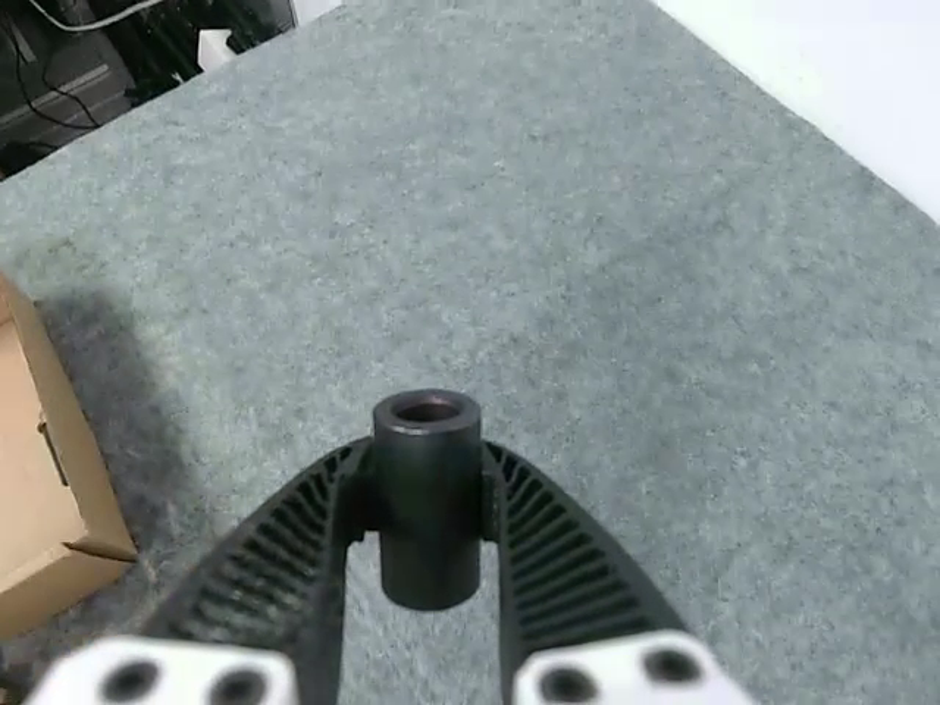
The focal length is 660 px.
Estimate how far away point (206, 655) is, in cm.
7.4
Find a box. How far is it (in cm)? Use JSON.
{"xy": [37, 486], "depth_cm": 35.2}
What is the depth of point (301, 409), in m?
0.372
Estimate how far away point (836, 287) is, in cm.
39.1
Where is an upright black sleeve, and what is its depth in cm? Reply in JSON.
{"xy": [426, 441], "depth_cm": 11.8}
